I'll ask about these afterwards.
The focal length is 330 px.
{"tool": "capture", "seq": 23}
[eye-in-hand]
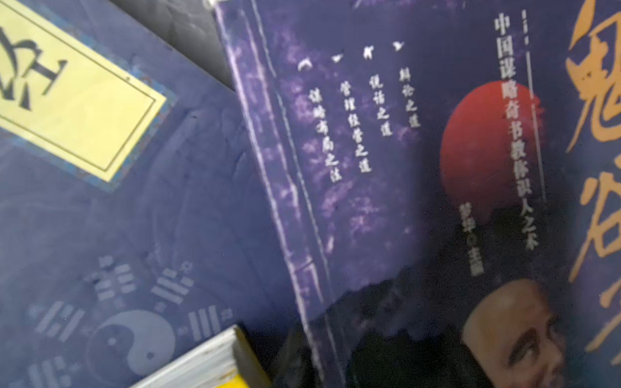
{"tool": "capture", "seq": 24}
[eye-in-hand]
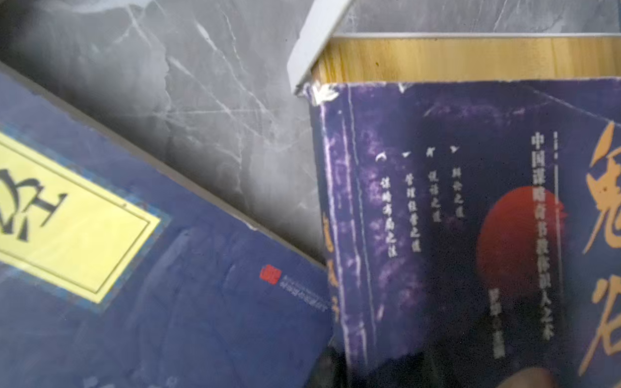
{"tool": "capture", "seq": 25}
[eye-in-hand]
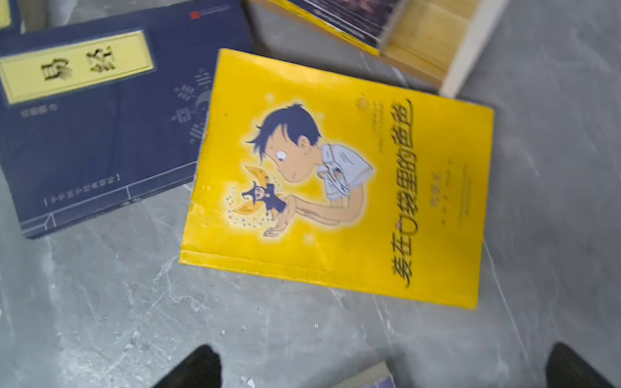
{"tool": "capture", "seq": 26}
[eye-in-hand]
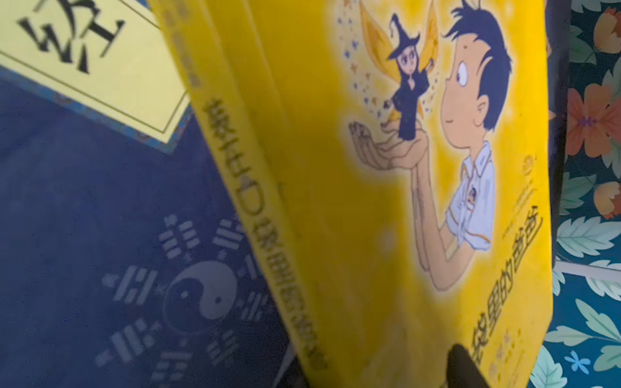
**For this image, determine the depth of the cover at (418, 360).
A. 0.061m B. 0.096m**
B.

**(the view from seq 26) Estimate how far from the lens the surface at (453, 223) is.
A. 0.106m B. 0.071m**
A.

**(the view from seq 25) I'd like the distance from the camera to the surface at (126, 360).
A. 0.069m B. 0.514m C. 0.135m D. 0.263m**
D.

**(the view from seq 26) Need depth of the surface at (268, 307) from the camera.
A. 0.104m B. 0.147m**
B.

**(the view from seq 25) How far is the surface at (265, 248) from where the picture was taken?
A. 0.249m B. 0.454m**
A.

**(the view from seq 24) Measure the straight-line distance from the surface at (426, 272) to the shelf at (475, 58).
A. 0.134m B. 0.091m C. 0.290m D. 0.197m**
B.

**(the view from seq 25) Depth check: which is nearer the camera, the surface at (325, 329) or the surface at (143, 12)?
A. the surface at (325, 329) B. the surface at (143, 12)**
A.

